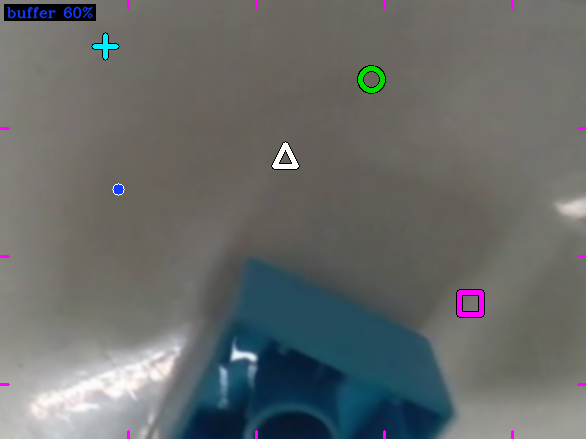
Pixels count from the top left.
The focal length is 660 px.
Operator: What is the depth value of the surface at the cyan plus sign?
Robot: 91mm
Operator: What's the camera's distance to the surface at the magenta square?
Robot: 103mm
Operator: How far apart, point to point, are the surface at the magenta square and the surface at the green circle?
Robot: 38mm
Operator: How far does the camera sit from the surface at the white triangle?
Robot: 96mm
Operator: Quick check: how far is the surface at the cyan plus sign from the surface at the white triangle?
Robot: 29mm
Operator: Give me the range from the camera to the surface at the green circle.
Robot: 92mm
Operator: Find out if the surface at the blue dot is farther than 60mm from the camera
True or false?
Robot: true
